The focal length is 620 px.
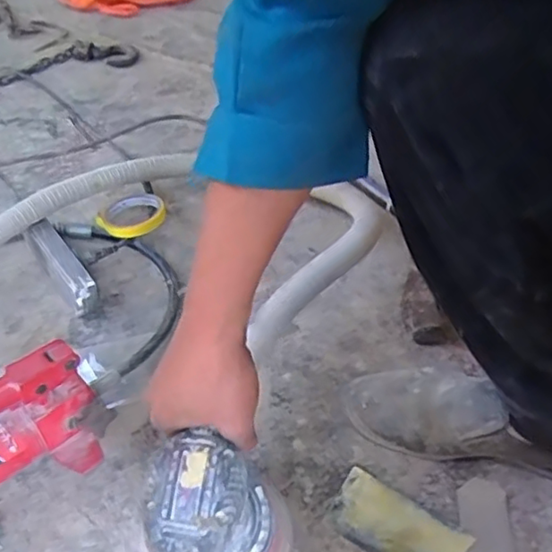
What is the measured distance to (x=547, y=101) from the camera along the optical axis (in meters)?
0.345

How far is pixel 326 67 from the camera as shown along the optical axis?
39.9cm

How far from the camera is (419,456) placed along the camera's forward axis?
2.183 ft

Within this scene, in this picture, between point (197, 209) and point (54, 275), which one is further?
point (197, 209)

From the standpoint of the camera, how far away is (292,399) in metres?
0.710

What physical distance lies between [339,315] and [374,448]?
7.75 inches

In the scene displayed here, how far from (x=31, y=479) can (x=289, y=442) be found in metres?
0.281

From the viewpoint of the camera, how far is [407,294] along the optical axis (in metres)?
0.796

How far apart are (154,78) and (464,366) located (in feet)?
2.584

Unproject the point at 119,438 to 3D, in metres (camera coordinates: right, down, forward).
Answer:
(-0.172, 0.179, 0.651)

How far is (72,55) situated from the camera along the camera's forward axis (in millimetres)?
1216

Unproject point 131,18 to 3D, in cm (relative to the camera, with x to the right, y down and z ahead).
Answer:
(-30.2, -53.0, 131.5)

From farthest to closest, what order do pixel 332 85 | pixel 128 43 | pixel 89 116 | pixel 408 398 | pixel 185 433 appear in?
pixel 128 43 → pixel 89 116 → pixel 408 398 → pixel 185 433 → pixel 332 85

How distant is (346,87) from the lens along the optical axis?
0.415 m

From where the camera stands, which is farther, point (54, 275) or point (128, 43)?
point (128, 43)

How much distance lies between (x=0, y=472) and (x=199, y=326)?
0.281m

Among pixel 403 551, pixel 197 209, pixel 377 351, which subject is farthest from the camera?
pixel 197 209

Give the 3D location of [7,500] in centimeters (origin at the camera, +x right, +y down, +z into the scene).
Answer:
(-27.7, 23.2, 59.2)

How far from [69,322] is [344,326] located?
1.154 ft

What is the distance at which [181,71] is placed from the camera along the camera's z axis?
1213 millimetres

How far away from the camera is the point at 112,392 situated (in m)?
0.683

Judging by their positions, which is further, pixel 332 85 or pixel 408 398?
pixel 408 398

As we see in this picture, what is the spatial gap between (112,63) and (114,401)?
781 millimetres
